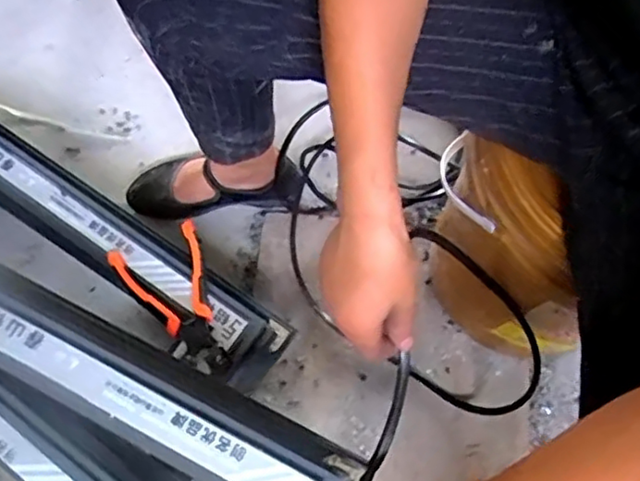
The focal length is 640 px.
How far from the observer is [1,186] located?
2.348ft

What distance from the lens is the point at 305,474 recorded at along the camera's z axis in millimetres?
459

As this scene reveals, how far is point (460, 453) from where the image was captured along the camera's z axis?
0.82 m

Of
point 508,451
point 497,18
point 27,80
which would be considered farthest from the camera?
point 27,80

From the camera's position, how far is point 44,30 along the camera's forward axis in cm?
108.3

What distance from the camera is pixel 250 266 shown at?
0.93 m

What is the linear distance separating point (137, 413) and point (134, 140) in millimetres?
612

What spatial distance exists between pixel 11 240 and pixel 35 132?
197 millimetres

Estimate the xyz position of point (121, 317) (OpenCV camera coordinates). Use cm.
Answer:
(-28.2, 11.0, 91.2)

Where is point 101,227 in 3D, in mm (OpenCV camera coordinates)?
(-233, -14, 683)

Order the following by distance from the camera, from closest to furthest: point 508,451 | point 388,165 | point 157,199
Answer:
point 388,165 → point 508,451 → point 157,199

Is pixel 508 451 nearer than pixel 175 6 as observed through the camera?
No

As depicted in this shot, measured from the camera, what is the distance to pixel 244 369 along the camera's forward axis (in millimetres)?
683

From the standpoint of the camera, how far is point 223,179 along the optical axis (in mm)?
885

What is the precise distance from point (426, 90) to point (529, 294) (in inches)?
9.99

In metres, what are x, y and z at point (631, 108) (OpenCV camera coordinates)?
(0.213, -0.090, 0.439)

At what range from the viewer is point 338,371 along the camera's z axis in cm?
85.7

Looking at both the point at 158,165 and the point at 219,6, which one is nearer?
the point at 219,6

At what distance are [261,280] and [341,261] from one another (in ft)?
1.49

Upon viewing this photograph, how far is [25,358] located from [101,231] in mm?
221

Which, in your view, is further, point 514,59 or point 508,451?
point 508,451

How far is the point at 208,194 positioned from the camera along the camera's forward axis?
899mm

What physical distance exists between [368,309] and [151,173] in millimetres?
568
